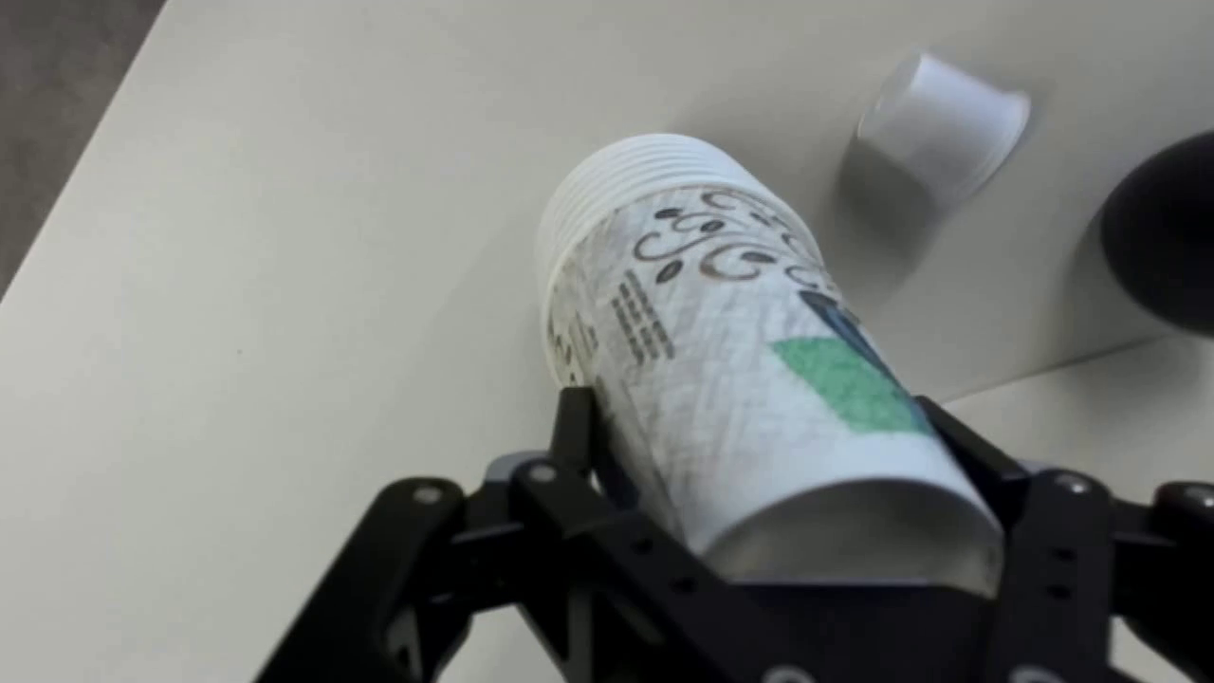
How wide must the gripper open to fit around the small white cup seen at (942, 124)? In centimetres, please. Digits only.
5.5
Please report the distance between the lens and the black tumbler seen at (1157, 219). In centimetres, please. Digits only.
30.1
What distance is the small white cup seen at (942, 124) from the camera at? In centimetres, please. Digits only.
26.7
